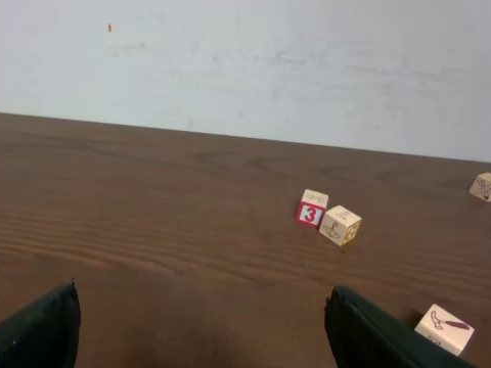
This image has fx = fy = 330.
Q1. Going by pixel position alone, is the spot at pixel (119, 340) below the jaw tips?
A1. Yes.

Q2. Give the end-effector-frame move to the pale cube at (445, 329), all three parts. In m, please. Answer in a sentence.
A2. It needs 0.187 m right, 0.139 m down and 0.108 m forward.

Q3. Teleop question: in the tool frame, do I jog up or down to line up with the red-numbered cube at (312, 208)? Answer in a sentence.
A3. For pointing at the red-numbered cube at (312, 208), the required vertical shift in the gripper's own frame is down.

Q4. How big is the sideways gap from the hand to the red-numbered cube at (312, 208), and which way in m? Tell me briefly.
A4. Close to 0.128 m right.

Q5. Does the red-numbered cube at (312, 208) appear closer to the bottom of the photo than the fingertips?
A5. No.

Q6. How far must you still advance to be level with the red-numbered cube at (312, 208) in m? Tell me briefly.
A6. Estimated 0.268 m.

